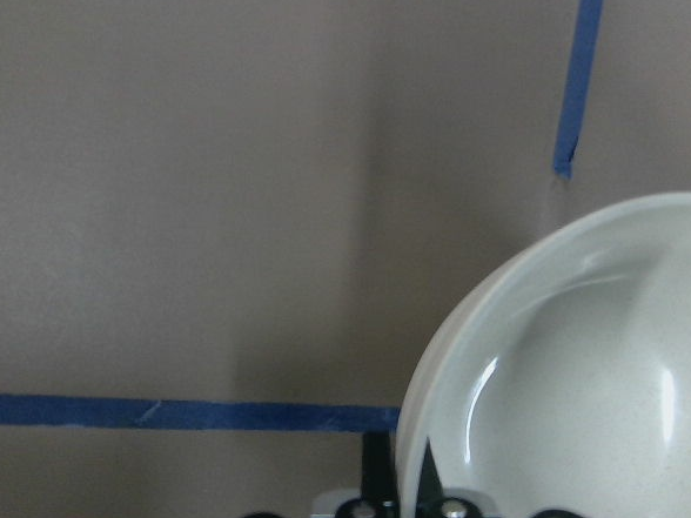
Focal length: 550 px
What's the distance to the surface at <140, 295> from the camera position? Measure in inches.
7.4 inches
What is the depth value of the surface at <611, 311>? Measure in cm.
18.7 centimetres
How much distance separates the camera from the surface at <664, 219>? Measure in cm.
16.7 centimetres
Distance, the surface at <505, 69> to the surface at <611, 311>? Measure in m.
0.098 metres
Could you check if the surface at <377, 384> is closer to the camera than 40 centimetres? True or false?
true
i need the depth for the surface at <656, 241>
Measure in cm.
17.3 centimetres
